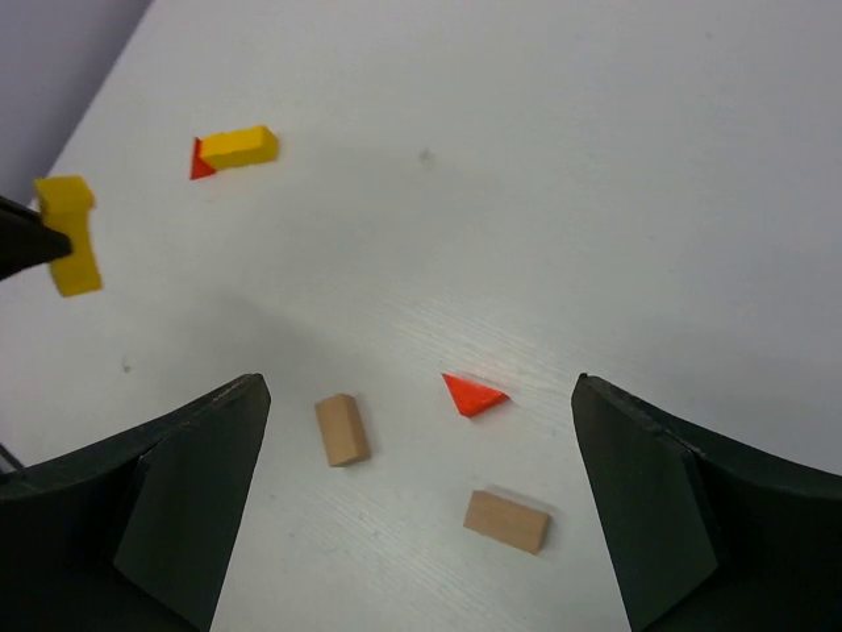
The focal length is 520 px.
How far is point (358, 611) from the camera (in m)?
0.370
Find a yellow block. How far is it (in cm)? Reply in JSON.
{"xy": [66, 198], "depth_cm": 29.9}
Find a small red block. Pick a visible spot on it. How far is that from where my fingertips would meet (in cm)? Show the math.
Where the fingertips would meet: at (416, 386), depth ≈ 14.9 cm
Small red block: at (471, 398), depth ≈ 36.1 cm
Ahead = object depth − fingertip depth = 36.1 − 14.9 = 21.2 cm
Right of the fingertips ≈ 3.8 cm
Down from the fingertips ≈ 3.8 cm
Total distance = √(ahead² + right² + down²) = √(21.2² + 3.8² + 3.8²) = 21.9 cm
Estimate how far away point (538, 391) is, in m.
0.371
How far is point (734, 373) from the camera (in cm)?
33.3
